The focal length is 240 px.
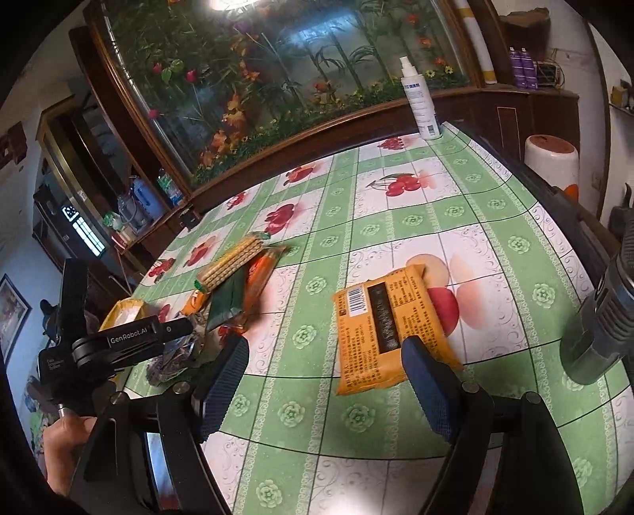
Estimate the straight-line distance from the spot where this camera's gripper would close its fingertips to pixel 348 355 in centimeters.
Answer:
3.4

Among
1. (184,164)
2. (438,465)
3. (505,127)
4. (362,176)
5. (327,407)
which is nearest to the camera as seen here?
(438,465)

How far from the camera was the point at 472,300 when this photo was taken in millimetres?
158

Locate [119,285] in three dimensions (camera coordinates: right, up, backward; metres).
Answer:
(-3.267, -0.206, -2.902)

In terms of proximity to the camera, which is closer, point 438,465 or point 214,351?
point 438,465

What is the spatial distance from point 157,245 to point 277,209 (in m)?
1.585

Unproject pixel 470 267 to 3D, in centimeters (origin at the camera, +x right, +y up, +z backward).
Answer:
(12.3, 0.4, -17.8)

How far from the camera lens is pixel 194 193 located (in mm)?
1361

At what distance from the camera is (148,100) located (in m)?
0.951

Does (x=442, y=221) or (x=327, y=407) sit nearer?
(x=327, y=407)

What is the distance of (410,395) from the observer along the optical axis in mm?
134

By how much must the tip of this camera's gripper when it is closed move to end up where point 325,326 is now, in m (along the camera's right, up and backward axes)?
(0.001, -0.009, -0.075)

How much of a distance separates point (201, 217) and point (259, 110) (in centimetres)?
78.6

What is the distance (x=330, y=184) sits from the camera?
413 mm

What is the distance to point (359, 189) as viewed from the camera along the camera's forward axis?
0.349m

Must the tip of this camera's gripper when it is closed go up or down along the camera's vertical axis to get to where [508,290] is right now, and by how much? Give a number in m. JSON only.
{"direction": "up", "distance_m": 0.023}

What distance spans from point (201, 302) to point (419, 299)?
0.271 metres

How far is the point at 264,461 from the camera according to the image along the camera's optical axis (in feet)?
0.441

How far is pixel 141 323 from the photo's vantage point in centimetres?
15.7

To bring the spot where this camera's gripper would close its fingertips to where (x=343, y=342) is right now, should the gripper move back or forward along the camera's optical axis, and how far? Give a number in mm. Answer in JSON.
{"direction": "forward", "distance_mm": 34}

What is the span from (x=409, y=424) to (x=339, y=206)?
0.945 ft

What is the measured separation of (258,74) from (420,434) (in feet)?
4.596

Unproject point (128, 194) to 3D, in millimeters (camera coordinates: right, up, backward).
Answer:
(-1496, 601, -1356)

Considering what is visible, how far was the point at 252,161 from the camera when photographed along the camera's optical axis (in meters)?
1.183

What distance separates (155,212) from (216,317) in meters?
1.759

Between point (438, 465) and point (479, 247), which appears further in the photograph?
point (479, 247)

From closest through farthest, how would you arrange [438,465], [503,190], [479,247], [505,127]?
[438,465] < [479,247] < [503,190] < [505,127]
